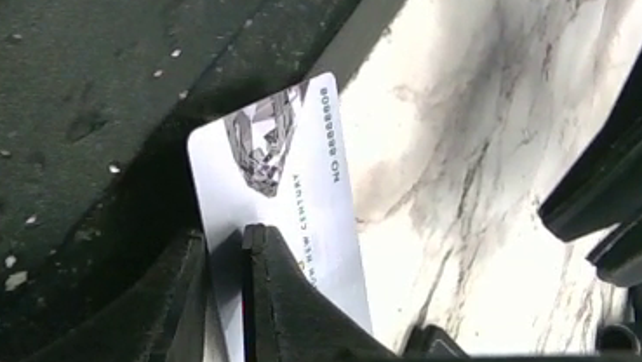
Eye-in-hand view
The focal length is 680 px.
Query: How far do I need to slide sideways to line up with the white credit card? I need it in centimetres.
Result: 0.8 to the right
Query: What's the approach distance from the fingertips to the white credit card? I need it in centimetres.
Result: 1.3
